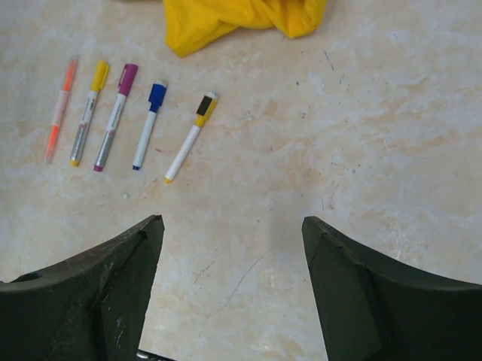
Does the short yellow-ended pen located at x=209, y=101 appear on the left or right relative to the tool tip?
Left.
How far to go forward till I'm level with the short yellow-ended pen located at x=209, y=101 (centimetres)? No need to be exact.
About 20 cm.
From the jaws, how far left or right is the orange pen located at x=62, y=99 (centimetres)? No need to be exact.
Left by 24 cm.
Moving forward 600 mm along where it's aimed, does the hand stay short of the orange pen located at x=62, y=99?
No.
